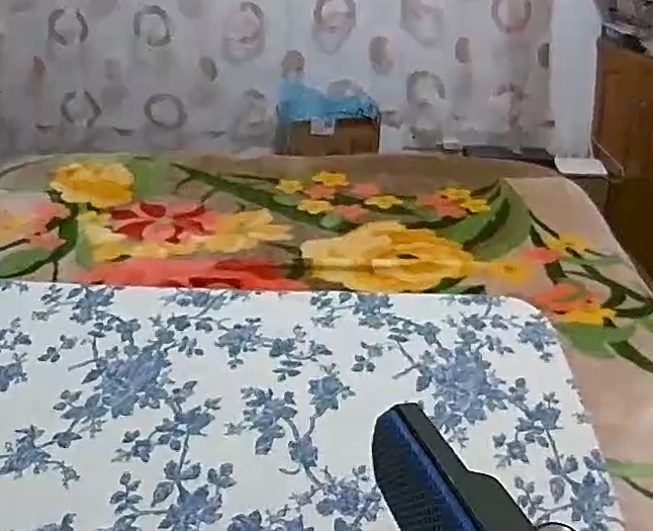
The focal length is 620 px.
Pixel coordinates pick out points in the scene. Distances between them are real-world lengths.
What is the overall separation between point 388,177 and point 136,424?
1124 mm

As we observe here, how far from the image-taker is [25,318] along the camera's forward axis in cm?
48.4

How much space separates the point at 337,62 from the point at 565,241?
1140 millimetres

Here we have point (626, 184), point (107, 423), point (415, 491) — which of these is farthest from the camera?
point (626, 184)

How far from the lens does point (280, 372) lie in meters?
0.440

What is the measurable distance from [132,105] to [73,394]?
73.70 inches

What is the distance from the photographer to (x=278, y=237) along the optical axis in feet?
3.888

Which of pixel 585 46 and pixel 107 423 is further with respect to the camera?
pixel 585 46

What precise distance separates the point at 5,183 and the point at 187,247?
563 millimetres

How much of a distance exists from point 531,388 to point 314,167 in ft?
3.690

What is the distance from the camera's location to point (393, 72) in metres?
2.048

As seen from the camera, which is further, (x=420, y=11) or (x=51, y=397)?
(x=420, y=11)

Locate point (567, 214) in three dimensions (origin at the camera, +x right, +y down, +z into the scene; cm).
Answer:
(53.2, -10.2, 129.4)

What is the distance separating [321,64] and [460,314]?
169.5 cm

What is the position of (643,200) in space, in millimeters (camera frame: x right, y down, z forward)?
(1021, -186, 1800)

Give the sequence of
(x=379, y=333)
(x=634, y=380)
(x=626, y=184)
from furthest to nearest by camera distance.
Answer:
(x=626, y=184) → (x=634, y=380) → (x=379, y=333)

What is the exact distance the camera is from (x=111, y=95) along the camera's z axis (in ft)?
6.790

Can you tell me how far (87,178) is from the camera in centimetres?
137.3

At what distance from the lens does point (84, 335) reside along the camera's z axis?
46.9cm

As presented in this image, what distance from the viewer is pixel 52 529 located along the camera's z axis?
30.8cm

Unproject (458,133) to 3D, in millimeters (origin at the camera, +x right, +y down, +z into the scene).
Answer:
(474, -446, 2129)

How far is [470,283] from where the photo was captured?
3.430ft

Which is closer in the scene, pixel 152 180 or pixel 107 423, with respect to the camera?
pixel 107 423
